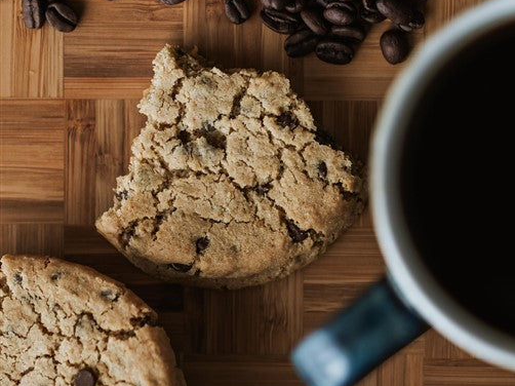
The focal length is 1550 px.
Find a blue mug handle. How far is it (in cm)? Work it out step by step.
Position in the image: (356, 341)
Opposite edges: (303, 380), (407, 304)
Apparent span = √((407 - 303)² + (380 - 304)²) = 129 px
Actual span ≈ 2.5 cm
Depth = focal length · actual span / apparent span = 1550 · 2.5 / 129 = 30.0 cm
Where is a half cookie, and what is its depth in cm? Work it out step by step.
Position in the image: (228, 179)
Opposite edges: (131, 162), (363, 203)
Apparent span = √((363 - 131)² + (203 - 162)²) = 236 px
Actual span ≈ 5.9 cm
Depth = focal length · actual span / apparent span = 1550 · 5.9 / 236 = 38.8 cm
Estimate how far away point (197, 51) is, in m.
0.404
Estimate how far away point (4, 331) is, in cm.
38.5
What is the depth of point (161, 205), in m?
0.390
